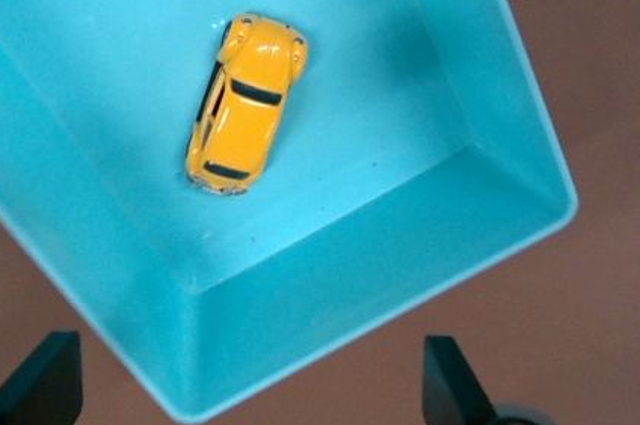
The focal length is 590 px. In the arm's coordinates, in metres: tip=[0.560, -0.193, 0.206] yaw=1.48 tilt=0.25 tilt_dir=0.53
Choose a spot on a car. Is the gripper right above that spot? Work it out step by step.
Car: pixel (243, 103)
Going straight down, the gripper lands at: (227, 146)
Offset right in the picture ~ 0.010 m
Offset up in the picture ~ 0.025 m
Picture right, in the arm's axes = (cos(yaw), sin(yaw)) = (cos(1.48), sin(1.48)) = (0.091, 0.996)
Picture up, in the arm's axes = (-sin(yaw), cos(yaw)) = (-0.996, 0.091)
Move = offset right * picture right + offset up * picture up = 0.010 * (0.091, 0.996) + 0.025 * (-0.996, 0.091) = (-0.024, 0.012) m
Target = tip + move = (0.560, -0.193) + (-0.024, 0.012) = (0.536, -0.181) m
Length of the move = sqrt((-0.024)**2 + 0.012**2) = 0.027 m
Lined up (within 0.02 m)? 0.027 >= 0.02, so no
